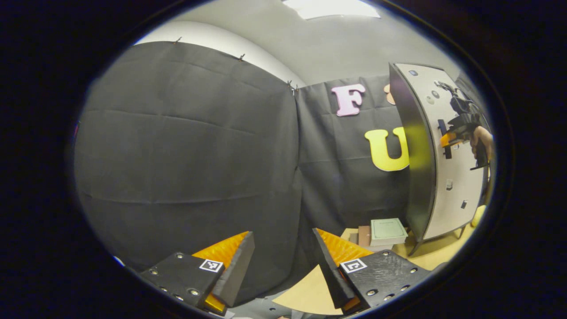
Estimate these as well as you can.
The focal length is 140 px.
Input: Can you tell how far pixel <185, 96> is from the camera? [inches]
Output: 19.4 in.
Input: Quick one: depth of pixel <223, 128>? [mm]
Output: 665 mm.
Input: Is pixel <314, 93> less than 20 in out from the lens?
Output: Nope.
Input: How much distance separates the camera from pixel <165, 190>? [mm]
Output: 405 mm.
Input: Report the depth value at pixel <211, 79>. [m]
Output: 0.604 m.
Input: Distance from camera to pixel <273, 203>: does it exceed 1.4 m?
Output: Nope.
